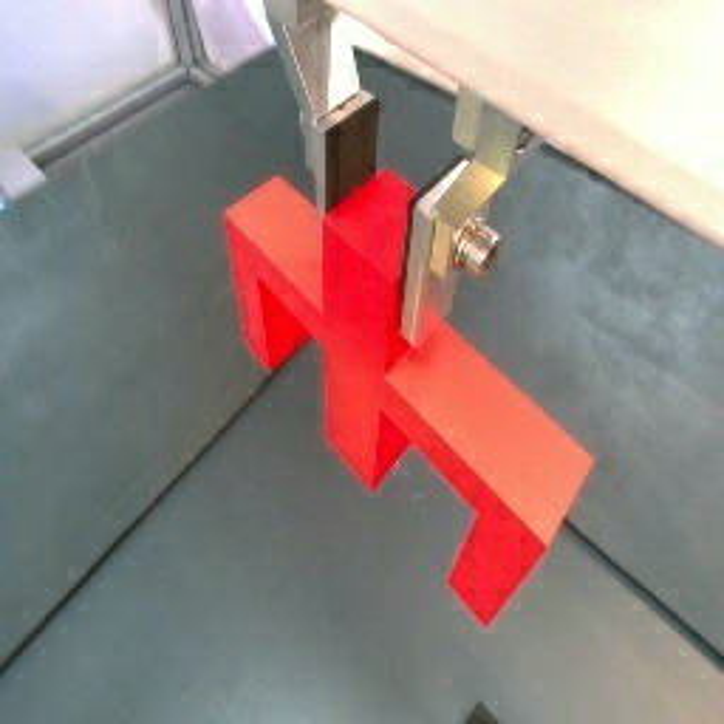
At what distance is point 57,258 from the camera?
1.123 feet

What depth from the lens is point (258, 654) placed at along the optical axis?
0.334 m

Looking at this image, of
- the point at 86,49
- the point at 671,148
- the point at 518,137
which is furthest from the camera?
the point at 86,49

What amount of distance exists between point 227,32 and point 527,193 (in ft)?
2.504

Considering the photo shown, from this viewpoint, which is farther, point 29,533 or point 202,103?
point 202,103

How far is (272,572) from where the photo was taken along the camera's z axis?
14.31 inches

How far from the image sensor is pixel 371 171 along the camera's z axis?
0.154m

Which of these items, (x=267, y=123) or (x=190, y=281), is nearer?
(x=190, y=281)

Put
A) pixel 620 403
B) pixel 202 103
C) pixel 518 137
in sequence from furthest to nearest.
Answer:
pixel 202 103 > pixel 620 403 > pixel 518 137

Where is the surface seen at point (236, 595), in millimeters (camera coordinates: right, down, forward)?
(-94, 139, 355)

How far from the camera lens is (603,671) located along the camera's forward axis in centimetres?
32.9

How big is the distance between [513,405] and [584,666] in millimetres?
265

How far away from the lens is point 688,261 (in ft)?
1.244

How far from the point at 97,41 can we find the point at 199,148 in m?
0.465

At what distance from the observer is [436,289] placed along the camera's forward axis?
0.134 m

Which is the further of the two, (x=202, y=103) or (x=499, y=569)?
(x=202, y=103)

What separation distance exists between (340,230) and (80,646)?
0.341 metres

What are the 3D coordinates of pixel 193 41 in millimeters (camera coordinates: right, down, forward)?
(-287, -437, 789)

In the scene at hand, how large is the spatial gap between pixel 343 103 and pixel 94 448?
32.4 cm

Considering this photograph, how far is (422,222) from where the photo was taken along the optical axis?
0.116 m

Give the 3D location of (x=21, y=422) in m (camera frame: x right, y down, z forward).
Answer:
(-0.250, 0.033, 0.330)

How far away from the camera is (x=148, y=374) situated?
0.382m

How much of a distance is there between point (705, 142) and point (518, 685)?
0.342 metres
